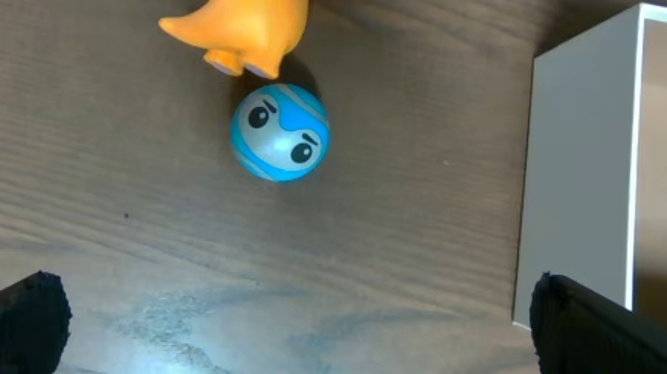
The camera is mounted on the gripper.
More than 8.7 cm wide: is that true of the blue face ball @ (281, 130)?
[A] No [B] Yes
A
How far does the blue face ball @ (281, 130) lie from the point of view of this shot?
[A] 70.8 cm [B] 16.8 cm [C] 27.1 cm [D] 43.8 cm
C
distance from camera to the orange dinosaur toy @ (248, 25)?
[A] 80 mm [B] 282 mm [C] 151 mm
B
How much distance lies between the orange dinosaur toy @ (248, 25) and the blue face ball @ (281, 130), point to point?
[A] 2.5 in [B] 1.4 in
A
